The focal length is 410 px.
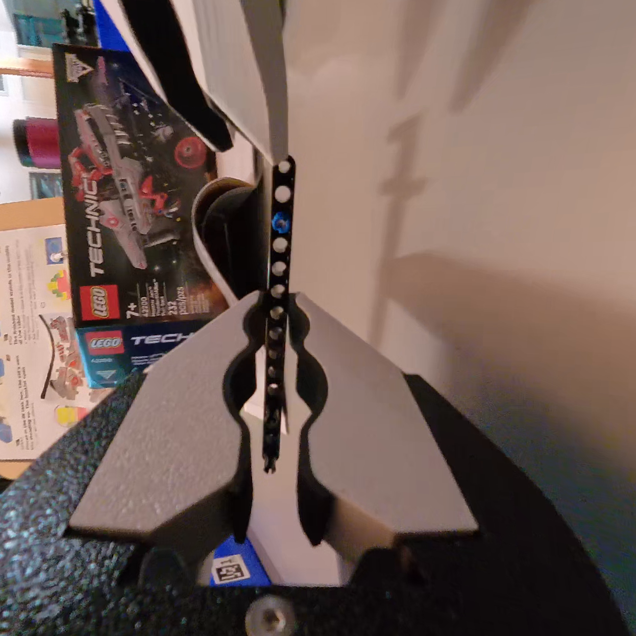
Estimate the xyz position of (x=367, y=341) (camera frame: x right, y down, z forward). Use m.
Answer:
(0.019, 0.010, 0.167)

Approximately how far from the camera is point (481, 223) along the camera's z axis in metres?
0.112

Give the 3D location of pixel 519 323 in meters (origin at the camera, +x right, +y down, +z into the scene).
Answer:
(0.047, 0.002, 0.104)

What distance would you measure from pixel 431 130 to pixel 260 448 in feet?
0.933

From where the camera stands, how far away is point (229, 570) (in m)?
0.346

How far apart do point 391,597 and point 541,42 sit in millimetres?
110

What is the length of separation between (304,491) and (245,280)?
10.27 inches

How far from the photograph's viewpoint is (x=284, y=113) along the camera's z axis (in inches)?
4.03

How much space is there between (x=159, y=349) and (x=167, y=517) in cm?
34.1

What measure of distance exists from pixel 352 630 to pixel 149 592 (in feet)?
0.085

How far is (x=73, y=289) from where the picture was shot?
33.1 centimetres

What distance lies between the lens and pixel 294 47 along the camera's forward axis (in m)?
0.214

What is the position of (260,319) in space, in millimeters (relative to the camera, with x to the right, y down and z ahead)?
(-18, 1, 125)

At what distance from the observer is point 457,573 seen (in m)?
0.059

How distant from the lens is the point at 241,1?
7.9cm

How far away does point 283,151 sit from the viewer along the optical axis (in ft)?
0.363

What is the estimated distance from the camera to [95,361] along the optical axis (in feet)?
1.183
